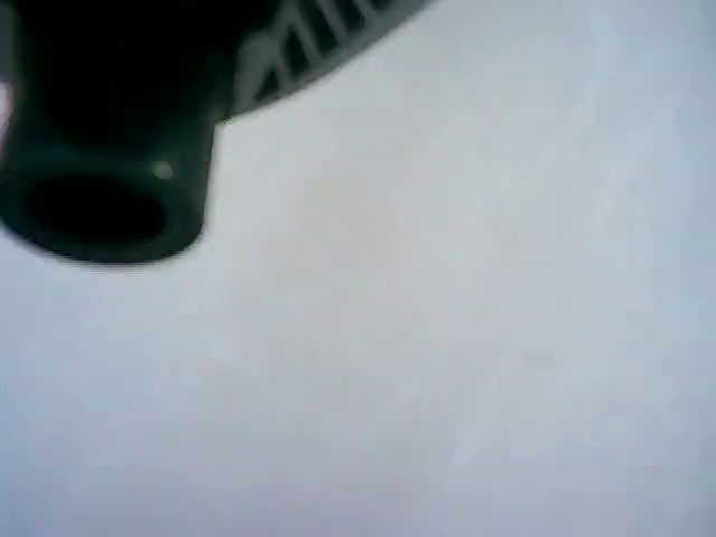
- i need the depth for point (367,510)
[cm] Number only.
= 27.4
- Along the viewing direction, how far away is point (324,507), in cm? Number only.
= 27.3
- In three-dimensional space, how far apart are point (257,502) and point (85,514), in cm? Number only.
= 9.3
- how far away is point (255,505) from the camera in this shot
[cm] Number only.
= 27.3
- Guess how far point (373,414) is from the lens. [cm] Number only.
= 26.8
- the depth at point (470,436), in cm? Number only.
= 27.0
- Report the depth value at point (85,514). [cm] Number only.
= 27.2
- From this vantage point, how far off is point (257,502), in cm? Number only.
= 27.3
